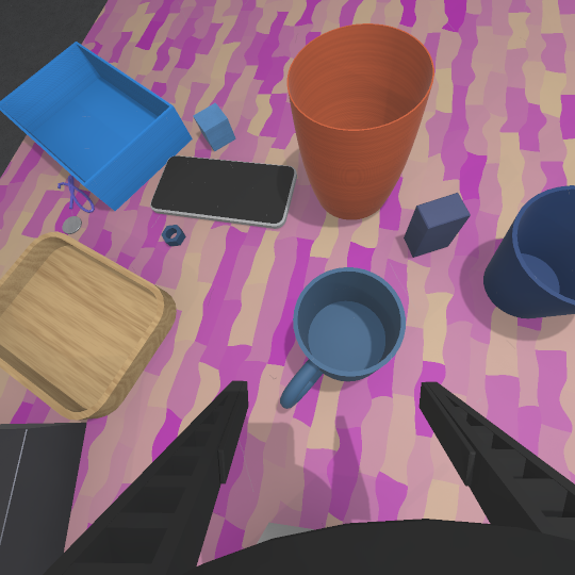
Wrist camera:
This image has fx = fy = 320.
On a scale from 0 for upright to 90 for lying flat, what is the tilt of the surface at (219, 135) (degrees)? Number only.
0
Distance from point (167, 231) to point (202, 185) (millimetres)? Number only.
62
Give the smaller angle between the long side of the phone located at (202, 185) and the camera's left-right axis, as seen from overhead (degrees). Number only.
13
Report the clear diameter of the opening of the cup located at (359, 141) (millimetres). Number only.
94
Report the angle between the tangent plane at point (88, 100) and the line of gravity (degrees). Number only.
90
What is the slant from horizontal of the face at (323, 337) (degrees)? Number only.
0
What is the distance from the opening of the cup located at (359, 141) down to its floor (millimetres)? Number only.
119
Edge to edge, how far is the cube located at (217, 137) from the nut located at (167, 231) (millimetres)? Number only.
102
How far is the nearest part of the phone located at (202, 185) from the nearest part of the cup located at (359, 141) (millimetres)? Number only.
21
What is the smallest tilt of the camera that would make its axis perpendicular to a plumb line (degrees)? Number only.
69
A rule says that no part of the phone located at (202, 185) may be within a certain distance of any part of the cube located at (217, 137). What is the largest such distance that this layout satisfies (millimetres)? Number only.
15
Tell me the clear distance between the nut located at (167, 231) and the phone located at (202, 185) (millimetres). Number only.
14
